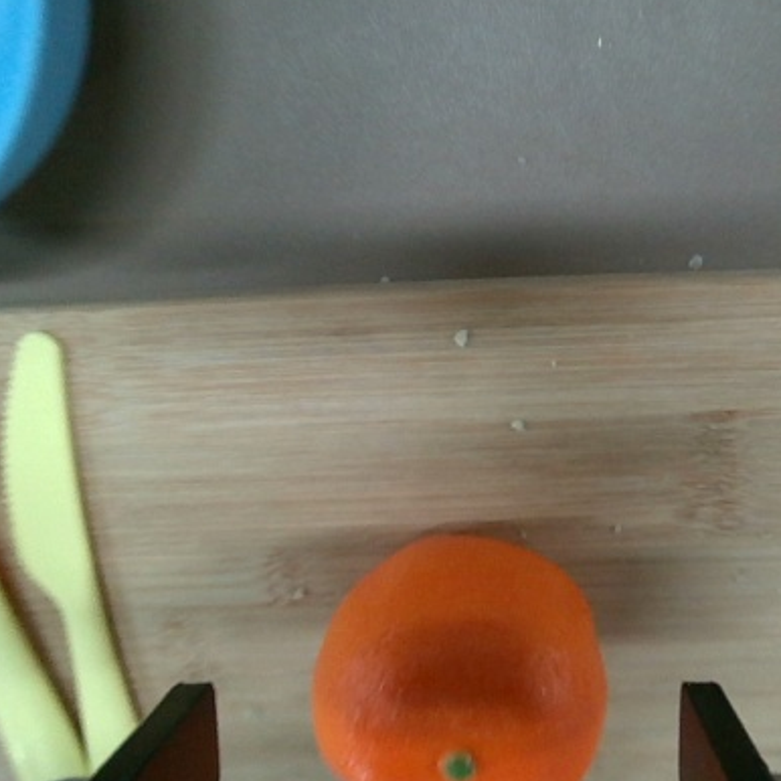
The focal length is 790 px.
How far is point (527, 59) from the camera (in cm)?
19.2
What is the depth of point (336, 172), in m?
0.201
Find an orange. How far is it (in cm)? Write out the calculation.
Position in the image: (458, 686)
Edge pixels: (325, 641), (601, 733)
Size in the image = sqrt((601 - 325)^2 + (733 - 641)^2) = 291 px
Actual size: about 6.9 cm
Distance = focal length * actual size / size in the image = 790 * 6.9 / 291 = 18.7 cm
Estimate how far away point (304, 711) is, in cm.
23.9
